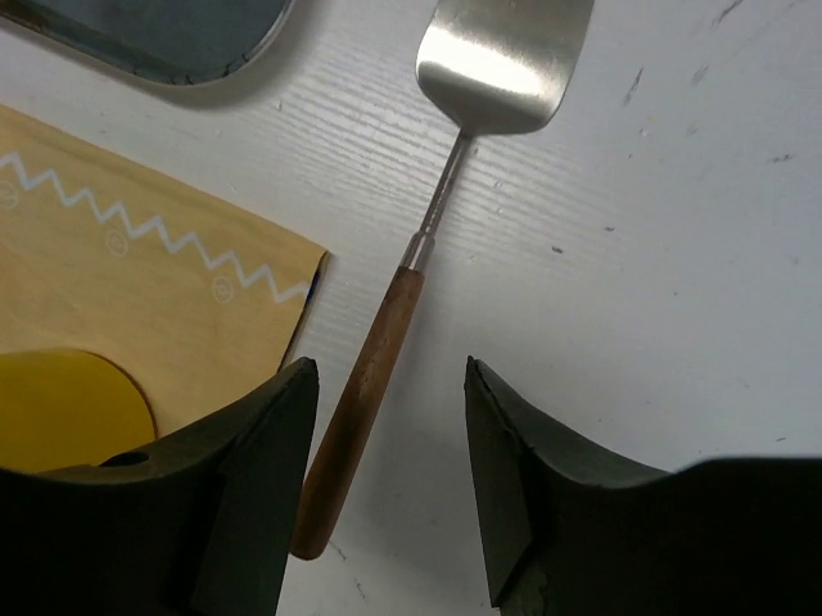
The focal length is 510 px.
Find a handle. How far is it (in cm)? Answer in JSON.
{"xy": [332, 471], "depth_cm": 15.9}
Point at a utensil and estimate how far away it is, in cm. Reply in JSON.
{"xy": [497, 58], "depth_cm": 19.6}
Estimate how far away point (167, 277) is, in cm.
21.2
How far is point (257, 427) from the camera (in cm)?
9.4
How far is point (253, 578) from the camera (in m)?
0.092
